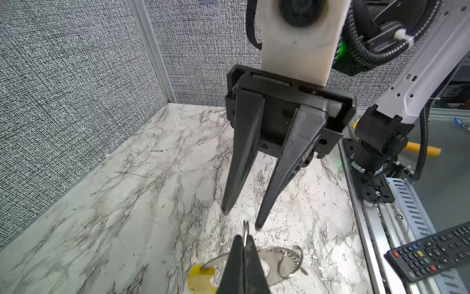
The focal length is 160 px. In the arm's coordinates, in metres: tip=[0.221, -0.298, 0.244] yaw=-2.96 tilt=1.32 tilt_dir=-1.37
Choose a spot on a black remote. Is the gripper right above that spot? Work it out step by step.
Black remote: at (426, 259)
Going straight down, the gripper lands: below the picture
Error right in the picture ≈ 0.292 m
Error up in the picture ≈ 0.053 m
Picture right, in the arm's axes = (cos(yaw), sin(yaw)) = (cos(-2.96), sin(-2.96)) = (-0.984, -0.181)
Picture up, in the arm's axes = (-sin(yaw), cos(yaw)) = (0.181, -0.984)
Move = error right × picture right + error up × picture up = 0.292 × (-0.984, -0.181) + 0.053 × (0.181, -0.984) = (-0.278, -0.105) m
Target = tip + move = (0.221, -0.298) + (-0.278, -0.105) = (-0.057, -0.403) m
Distance to move = √((-0.278)² + (-0.105)²) = 0.297 m
Lined up (within 0.02 m)? 0.297 ≥ 0.02, so no
